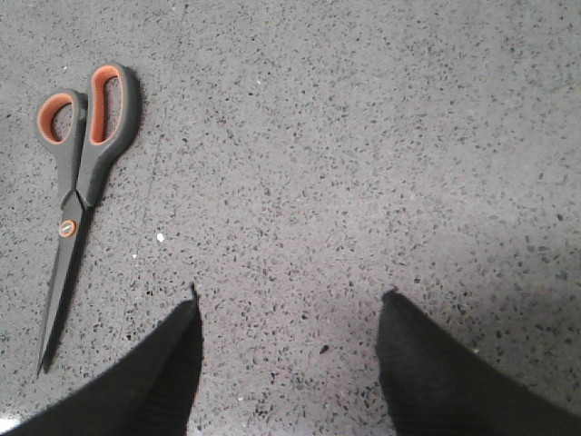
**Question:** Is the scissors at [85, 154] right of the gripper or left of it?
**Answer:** left

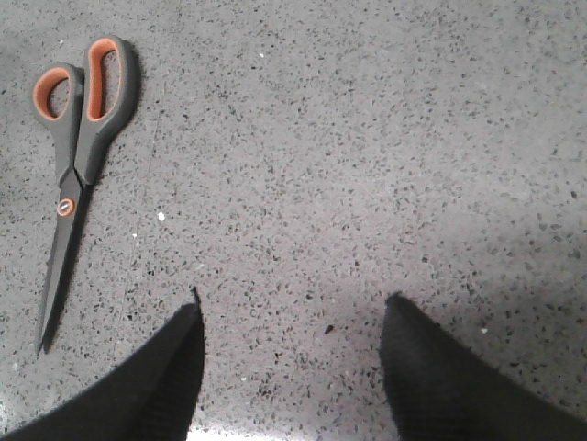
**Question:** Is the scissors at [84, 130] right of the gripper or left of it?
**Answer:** left

